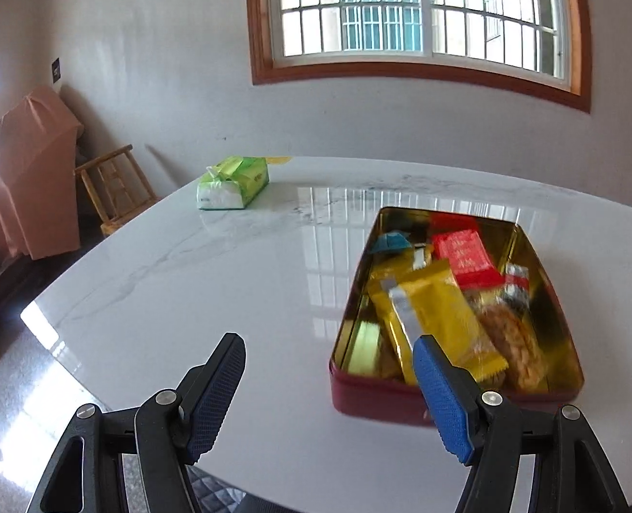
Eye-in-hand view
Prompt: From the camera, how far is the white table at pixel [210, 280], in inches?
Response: ~13.2 in

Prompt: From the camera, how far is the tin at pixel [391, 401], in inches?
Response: ~6.4 in

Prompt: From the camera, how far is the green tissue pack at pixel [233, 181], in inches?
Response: ~18.9 in

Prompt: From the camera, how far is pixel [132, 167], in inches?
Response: ~58.4 in

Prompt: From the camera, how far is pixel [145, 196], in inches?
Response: ~62.0 in

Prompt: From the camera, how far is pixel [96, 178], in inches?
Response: ~52.3 in

